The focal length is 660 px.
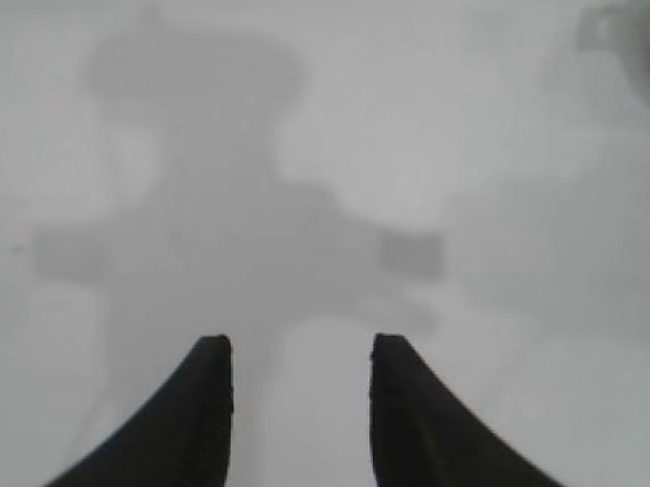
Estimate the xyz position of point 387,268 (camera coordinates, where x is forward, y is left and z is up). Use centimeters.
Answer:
(28.6, -2.7, -1.1)

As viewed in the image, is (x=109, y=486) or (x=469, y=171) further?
(x=469, y=171)

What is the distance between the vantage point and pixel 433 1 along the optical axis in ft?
0.890

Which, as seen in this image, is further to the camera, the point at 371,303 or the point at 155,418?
the point at 371,303

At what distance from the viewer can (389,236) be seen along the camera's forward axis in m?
0.284

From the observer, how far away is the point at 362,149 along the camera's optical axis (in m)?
0.279

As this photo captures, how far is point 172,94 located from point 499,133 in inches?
5.42

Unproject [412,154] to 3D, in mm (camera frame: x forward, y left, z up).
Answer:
(280, -37, 38)

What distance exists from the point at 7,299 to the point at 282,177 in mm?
132

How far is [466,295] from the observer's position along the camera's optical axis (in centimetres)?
28.8

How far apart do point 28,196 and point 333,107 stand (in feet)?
0.445

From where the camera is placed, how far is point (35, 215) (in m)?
0.281

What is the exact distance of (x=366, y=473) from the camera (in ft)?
0.983

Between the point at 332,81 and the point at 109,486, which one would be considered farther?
the point at 332,81

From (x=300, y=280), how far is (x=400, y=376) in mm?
185

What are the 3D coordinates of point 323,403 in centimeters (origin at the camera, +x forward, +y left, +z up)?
(29.5, 0.1, -7.1)

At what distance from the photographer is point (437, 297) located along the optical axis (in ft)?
0.947

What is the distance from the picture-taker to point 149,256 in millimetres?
284

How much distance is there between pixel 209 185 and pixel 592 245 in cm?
16.5

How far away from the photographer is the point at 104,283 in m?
0.286

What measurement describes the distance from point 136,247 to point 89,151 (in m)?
0.045
